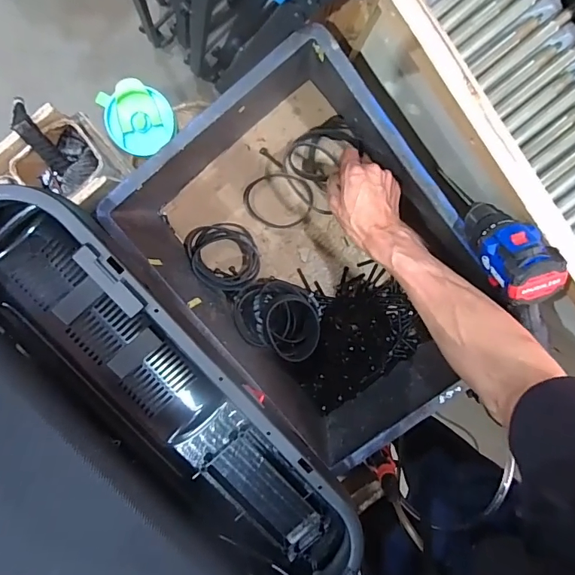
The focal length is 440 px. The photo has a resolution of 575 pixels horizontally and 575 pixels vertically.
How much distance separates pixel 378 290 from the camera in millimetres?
711

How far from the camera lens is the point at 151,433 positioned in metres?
0.432

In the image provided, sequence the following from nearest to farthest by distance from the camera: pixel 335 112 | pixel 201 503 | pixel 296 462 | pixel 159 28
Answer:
pixel 296 462 < pixel 201 503 < pixel 335 112 < pixel 159 28

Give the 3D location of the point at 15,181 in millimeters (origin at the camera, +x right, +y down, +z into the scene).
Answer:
(-395, -154, 640)

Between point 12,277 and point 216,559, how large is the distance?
13.40 inches

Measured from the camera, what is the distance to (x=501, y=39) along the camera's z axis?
0.906 m

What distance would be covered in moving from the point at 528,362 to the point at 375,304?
334mm

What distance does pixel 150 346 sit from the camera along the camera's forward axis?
0.432 meters

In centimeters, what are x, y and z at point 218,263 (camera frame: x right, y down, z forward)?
(-11.1, -3.8, 71.2)

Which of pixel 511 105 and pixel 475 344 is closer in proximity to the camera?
pixel 475 344

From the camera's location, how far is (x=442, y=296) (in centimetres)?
45.9

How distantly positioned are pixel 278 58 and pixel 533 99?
0.674 metres

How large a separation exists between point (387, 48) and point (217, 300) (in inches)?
15.93

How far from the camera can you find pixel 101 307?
1.374ft

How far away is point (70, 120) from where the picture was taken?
639mm

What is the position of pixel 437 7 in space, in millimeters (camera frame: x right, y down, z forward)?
(300, -559, 879)

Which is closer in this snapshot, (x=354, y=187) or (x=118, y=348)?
(x=118, y=348)

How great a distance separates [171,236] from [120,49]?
792 mm

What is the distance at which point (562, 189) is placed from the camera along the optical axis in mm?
938

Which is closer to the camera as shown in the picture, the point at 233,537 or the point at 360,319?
the point at 233,537

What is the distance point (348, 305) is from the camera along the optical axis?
0.720 metres

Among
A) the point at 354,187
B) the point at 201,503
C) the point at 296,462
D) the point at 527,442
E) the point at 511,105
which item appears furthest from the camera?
the point at 511,105

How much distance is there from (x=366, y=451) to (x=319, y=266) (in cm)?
28.6
